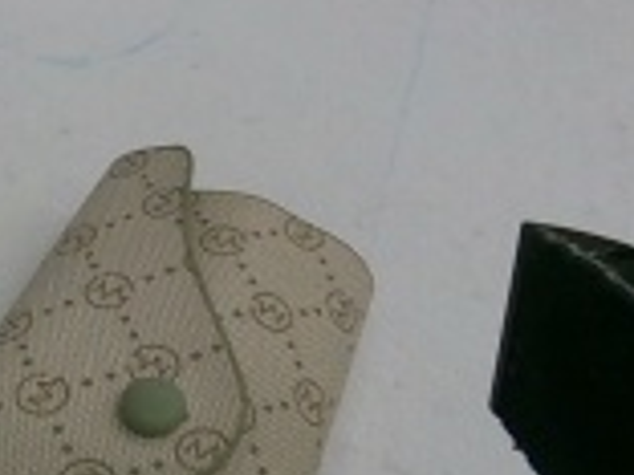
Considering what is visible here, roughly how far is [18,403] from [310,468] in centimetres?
5.3

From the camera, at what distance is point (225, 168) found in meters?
0.226

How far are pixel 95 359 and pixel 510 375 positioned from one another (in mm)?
63

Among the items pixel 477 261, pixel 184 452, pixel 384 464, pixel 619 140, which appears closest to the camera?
pixel 184 452

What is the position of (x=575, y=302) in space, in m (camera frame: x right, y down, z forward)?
(0.027, 0.008, 0.105)

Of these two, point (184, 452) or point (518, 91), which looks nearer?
point (184, 452)

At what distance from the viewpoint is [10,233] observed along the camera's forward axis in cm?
18.8

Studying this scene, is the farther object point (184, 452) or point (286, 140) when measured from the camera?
point (286, 140)

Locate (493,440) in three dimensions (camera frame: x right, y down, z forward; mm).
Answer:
(35, 42, 191)

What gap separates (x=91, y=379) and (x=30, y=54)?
129 millimetres

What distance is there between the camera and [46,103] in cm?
22.2

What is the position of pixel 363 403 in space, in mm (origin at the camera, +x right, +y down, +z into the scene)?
(9, 35, 187)

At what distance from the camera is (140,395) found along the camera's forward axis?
132mm

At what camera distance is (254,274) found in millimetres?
168

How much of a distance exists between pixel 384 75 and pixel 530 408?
0.176 metres

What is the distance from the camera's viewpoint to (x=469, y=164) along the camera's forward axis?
0.257 m

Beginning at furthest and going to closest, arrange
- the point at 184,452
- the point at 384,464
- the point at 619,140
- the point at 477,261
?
the point at 619,140
the point at 477,261
the point at 384,464
the point at 184,452

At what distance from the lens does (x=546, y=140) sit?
277 mm

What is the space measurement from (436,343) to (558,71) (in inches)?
5.22

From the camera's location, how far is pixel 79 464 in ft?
0.404

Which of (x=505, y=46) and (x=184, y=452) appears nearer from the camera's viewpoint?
(x=184, y=452)

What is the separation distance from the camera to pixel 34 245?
188mm
